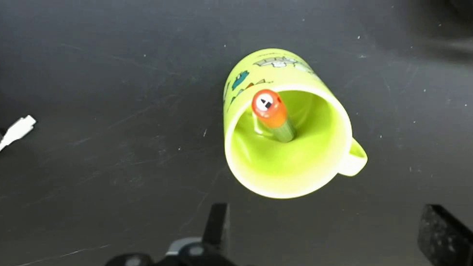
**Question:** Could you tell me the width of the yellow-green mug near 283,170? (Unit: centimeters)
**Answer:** 7.9 centimetres

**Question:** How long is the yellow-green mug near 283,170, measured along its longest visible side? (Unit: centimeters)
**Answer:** 12.1 centimetres

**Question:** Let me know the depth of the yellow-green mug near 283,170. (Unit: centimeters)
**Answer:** 28.5 centimetres

